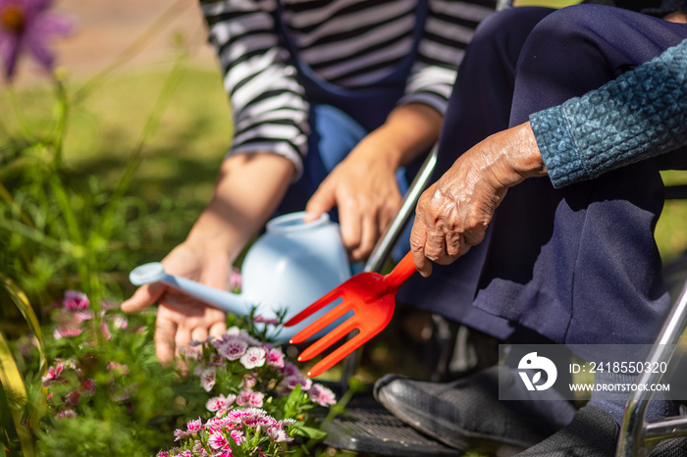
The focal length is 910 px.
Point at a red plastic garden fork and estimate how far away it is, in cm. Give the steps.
Pixel: (362, 319)
Endpoints: (298, 359), (412, 262)
Apparent span = √((412 − 298)² + (359 − 262)²) = 150 px
True span ≈ 16.5 cm
Distance = focal length × true span ÷ apparent span = 910 × 16.5 ÷ 150 = 100.1 cm
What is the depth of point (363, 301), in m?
1.010
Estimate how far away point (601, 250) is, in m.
0.904
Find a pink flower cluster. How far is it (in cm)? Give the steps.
Pixel: (252, 362)
Endpoints: (190, 344), (334, 395)
Apparent span = √((334 − 190)² + (395 − 344)²) = 153 px
True span ≈ 16.3 cm
Distance = focal length × true span ÷ apparent span = 910 × 16.3 ÷ 153 = 96.9 cm
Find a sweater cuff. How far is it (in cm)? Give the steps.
Pixel: (557, 147)
Endpoints: (543, 110), (571, 183)
Apparent span = √((571 − 543)² + (183 − 110)²) = 78 px
True span ≈ 7.4 cm
Distance = focal length × true span ÷ apparent span = 910 × 7.4 ÷ 78 = 86.3 cm
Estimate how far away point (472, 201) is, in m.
0.884
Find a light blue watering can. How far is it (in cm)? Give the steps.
Pixel: (274, 271)
Endpoints: (134, 284), (346, 257)
Apparent span = √((346 − 134)² + (284 − 257)²) = 214 px
True span ≈ 26.2 cm
Distance = focal length × true span ÷ apparent span = 910 × 26.2 ÷ 214 = 111.4 cm
